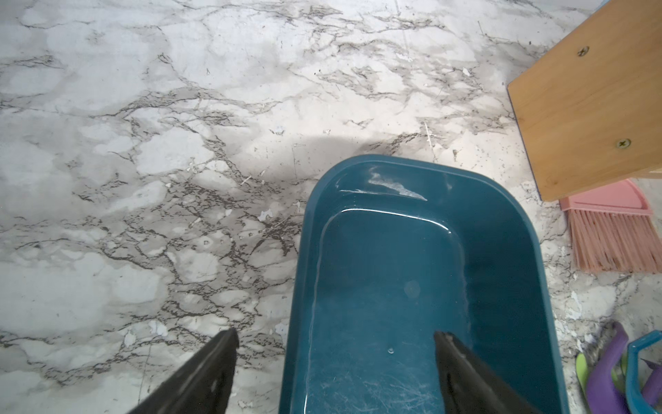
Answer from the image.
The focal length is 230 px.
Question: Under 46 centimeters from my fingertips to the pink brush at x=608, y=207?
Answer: yes

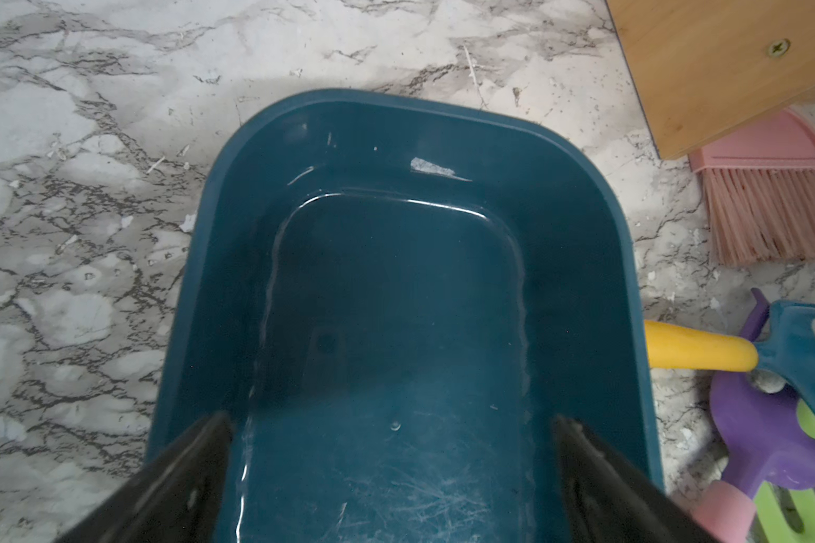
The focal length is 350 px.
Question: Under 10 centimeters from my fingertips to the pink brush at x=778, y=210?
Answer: no

